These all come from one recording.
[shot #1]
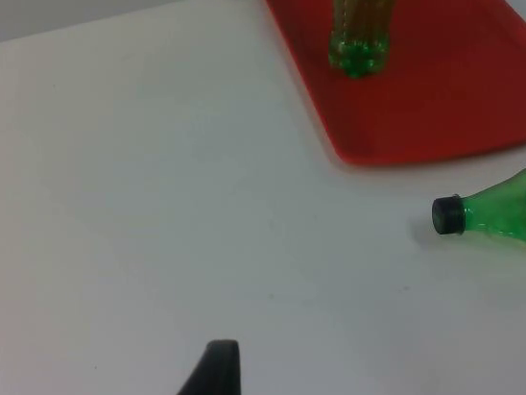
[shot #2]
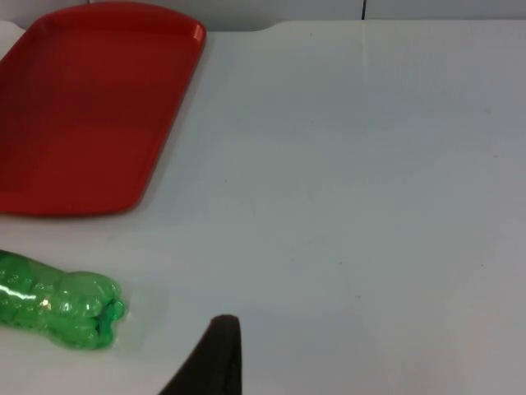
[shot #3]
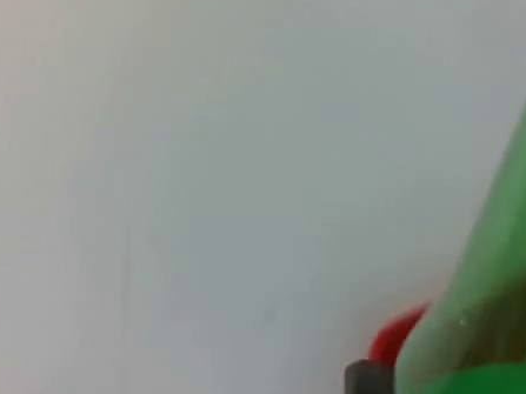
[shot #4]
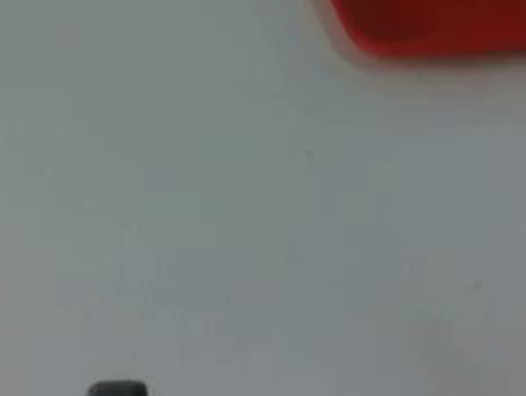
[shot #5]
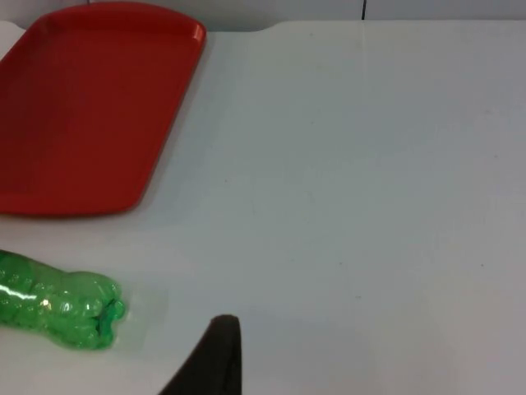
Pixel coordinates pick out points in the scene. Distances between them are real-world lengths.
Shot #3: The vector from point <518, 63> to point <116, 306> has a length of 0.322 m.
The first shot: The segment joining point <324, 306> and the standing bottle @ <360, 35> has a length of 0.286 m.
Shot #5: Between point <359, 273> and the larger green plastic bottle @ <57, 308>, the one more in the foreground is the larger green plastic bottle @ <57, 308>.
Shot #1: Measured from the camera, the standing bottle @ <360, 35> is 0.591 m away.
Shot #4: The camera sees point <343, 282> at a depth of 0.468 m.
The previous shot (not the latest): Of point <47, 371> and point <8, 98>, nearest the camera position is point <47, 371>.
